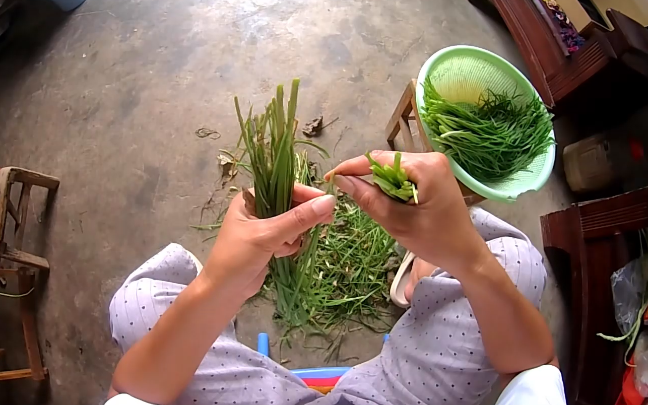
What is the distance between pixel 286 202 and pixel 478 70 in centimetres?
59.0

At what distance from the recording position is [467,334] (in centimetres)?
35.3

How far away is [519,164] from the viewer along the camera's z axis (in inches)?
22.54

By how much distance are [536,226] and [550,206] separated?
12.6 cm

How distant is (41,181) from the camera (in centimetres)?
73.1

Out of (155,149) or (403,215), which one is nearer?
(403,215)

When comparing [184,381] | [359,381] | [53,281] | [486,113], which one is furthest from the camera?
[53,281]

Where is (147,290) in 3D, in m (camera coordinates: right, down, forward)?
(-0.227, 0.115, 0.345)

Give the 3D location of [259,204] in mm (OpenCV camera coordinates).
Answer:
(-53, 1, 250)

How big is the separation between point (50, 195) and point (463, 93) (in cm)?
131.0

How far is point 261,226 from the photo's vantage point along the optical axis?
0.770 feet

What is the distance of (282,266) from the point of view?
10.93 inches

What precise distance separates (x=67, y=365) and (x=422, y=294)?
3.703 ft

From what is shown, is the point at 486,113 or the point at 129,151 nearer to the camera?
the point at 486,113

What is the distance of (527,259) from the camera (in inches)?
12.96

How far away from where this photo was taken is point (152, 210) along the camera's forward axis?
812 millimetres

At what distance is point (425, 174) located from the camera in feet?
0.67

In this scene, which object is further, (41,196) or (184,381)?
(41,196)

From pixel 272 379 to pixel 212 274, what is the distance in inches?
11.74

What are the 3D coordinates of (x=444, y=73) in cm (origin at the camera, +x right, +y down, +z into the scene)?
(26.3, -27.3, 58.7)

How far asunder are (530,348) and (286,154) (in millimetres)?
315

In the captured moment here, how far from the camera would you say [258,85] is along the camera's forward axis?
3.005ft

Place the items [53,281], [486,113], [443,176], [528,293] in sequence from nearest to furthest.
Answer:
1. [443,176]
2. [528,293]
3. [486,113]
4. [53,281]
